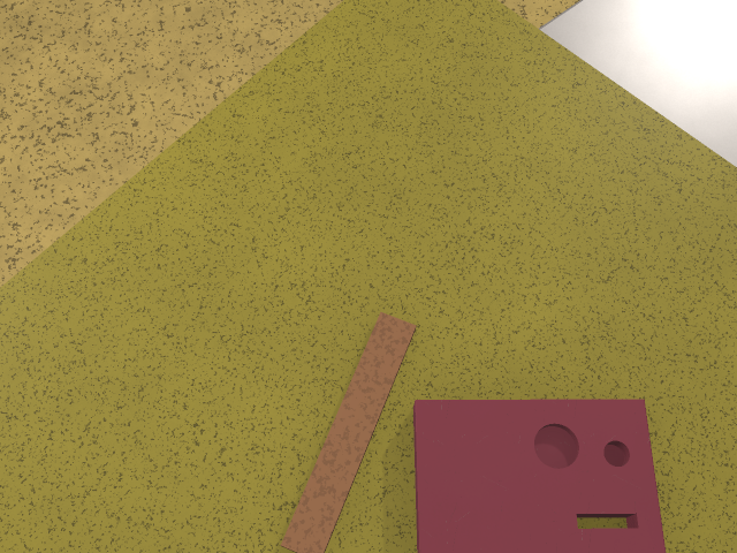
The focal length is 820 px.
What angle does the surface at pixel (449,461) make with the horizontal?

0 deg

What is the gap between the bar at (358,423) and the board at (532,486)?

12mm

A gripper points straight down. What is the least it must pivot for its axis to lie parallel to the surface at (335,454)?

90 deg

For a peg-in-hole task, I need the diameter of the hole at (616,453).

11mm

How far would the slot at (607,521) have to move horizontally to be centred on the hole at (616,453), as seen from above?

27mm

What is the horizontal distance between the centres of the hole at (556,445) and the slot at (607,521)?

34mm

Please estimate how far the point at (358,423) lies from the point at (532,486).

76mm

